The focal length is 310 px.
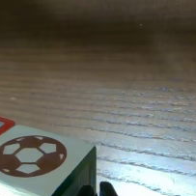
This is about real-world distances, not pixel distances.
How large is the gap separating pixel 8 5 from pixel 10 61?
0.037m

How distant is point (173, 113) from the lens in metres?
0.172

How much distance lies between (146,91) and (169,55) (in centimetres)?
2.3

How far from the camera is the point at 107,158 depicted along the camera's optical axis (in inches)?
7.45

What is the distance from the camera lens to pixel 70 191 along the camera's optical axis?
9.0 cm

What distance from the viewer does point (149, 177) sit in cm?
18.0

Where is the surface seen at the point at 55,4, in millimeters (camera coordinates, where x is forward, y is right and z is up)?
(193, -26, 58)

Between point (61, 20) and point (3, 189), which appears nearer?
point (3, 189)

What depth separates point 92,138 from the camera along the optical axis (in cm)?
19.2

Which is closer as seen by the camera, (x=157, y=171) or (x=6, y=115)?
(x=157, y=171)

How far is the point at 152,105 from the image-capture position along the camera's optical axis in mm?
176

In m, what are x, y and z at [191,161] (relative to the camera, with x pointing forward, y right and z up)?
(0.170, 0.050, -0.034)

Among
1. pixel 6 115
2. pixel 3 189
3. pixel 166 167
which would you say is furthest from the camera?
pixel 6 115

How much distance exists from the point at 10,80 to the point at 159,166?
0.112m

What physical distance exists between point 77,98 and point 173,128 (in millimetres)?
60

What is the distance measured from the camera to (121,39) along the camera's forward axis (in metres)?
0.179

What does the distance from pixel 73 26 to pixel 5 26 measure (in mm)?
52

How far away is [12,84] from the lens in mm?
211

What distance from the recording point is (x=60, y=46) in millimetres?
195

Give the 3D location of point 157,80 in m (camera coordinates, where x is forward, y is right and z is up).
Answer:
(0.173, 0.033, 0.010)

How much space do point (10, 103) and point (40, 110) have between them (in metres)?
0.025

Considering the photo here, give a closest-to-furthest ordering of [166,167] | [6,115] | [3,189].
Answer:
1. [3,189]
2. [166,167]
3. [6,115]

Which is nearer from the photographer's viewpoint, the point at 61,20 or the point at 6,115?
the point at 61,20
